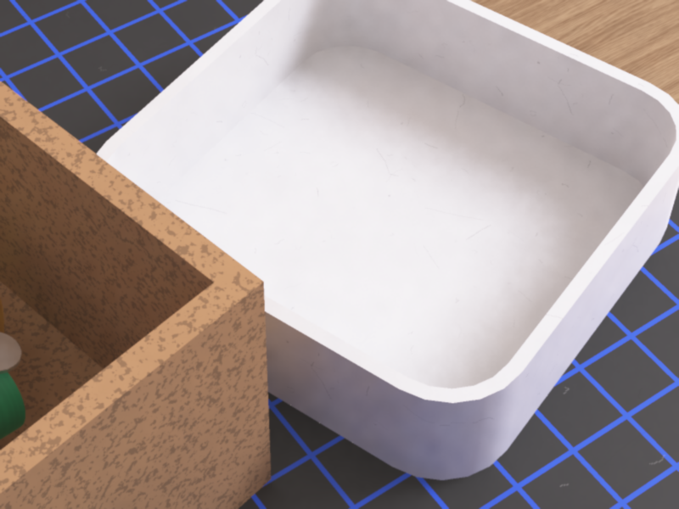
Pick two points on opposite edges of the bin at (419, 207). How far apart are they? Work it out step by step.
True size ≈ 20.0 cm
Edge pixels: (207, 51), (591, 334)
Size in pixels = √((591 - 207)² + (334 - 51)²) = 477 px
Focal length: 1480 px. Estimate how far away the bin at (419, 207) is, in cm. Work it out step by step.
Distance from the camera = focal length × true size / size in pixels = 1480 × 20.0 / 477 = 62.1 cm
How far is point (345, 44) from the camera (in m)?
0.708
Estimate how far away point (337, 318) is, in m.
0.605
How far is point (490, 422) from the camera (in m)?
0.539
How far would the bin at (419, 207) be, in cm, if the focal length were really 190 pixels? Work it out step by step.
Distance from the camera = focal length × true size / size in pixels = 190 × 20.0 / 477 = 8.0 cm
